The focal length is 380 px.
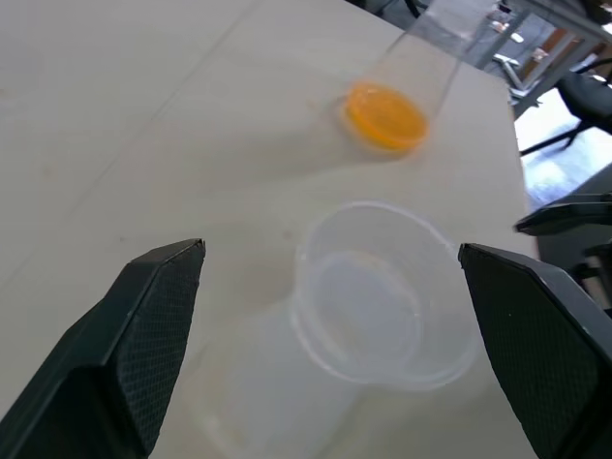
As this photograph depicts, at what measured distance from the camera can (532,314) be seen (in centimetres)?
7.1

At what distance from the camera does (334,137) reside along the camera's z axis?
0.37 meters

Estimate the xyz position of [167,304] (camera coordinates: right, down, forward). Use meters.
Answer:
(-0.027, 0.015, 0.074)

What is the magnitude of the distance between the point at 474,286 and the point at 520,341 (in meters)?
0.02

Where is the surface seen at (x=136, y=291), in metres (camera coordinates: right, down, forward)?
(-0.030, 0.011, 0.067)

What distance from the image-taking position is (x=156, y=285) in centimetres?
7.0

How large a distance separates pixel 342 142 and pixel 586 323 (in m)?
0.33

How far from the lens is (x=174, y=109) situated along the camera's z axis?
32.7 centimetres

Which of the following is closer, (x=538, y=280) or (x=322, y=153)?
(x=538, y=280)

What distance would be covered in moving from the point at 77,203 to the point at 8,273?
58mm

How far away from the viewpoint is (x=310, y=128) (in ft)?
1.22

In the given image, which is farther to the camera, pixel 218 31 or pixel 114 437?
pixel 218 31

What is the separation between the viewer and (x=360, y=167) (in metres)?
0.36

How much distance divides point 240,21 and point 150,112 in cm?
20.1

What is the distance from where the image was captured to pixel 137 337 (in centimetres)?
6.3

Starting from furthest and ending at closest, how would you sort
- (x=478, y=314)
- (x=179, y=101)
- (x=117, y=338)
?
(x=179, y=101) → (x=478, y=314) → (x=117, y=338)

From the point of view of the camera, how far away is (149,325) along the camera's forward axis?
0.07 meters
